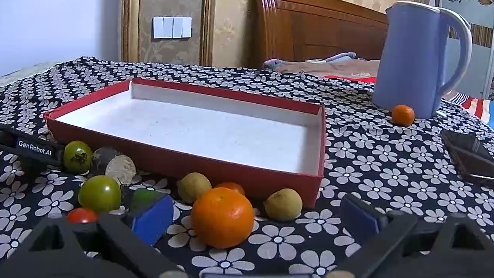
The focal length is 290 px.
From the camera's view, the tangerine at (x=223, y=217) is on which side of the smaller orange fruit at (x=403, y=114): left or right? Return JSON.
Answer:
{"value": "left"}
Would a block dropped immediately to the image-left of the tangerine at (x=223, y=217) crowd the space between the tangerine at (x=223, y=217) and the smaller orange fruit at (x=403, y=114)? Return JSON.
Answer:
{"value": "no"}
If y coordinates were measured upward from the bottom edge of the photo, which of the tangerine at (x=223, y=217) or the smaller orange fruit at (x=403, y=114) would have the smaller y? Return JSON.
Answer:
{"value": "the tangerine"}
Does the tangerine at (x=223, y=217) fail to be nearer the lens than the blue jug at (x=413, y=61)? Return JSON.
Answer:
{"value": "no"}
